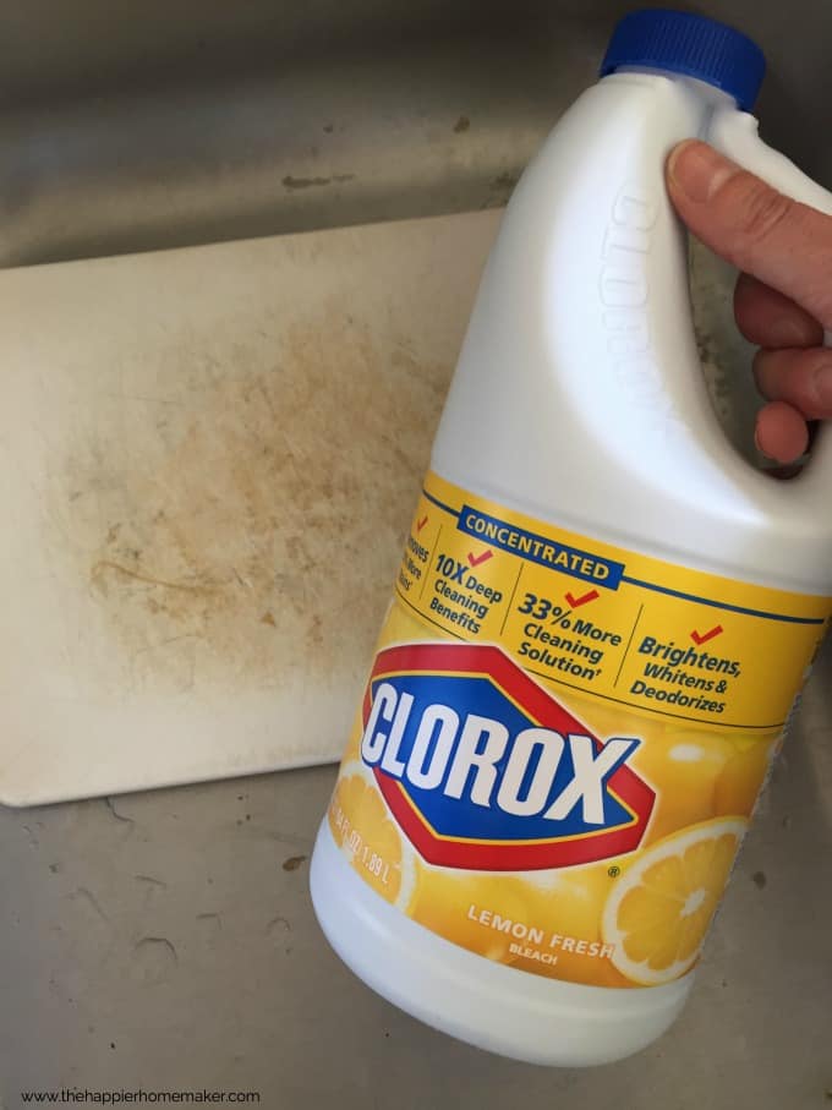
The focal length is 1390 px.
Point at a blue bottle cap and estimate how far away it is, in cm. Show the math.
Location: (689, 50)
Opposite edges: (613, 32), (765, 71)
Span in pixels = √((765 − 613)² + (71 − 32)²) = 157 px
True span ≈ 4.7 cm
Distance = focal length × true span ÷ span in pixels = 1390 × 4.7 ÷ 157 = 41.6 cm
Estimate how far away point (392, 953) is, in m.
0.432
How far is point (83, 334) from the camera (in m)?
0.578
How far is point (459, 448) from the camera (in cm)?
43.0
